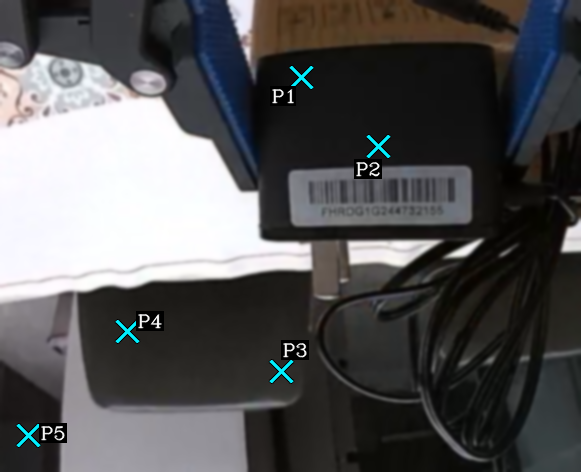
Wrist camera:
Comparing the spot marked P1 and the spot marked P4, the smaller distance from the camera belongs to the spot marked P1.
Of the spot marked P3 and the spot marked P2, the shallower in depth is the spot marked P2.
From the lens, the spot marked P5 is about 2.754 meters away.
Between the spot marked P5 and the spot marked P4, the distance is 2.710 meters.
